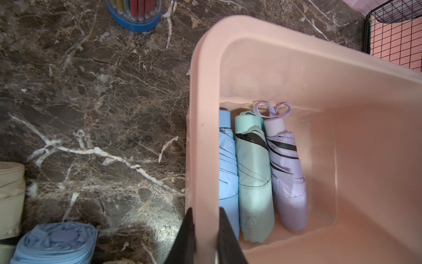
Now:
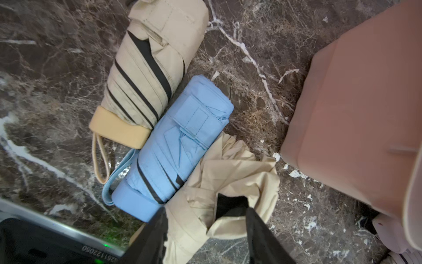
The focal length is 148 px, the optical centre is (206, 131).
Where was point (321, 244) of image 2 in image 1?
out of view
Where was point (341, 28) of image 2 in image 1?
hidden
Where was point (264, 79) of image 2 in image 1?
[138, 168]
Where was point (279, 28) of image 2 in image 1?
[136, 109]
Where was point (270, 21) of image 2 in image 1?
[121, 108]
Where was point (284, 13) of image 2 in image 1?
[136, 91]
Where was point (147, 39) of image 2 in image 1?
out of view
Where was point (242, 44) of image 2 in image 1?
[96, 148]
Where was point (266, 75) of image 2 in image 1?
[140, 163]
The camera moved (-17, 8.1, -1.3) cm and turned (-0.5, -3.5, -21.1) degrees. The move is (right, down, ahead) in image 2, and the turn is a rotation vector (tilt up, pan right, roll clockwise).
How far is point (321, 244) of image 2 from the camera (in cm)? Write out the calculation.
Same point in image 1: out of view, so can't triangulate
Depth by eye ≈ 26.5 cm
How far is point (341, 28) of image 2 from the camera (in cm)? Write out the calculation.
Same point in image 1: hidden, so can't triangulate
Depth by eye ≈ 24.3 cm
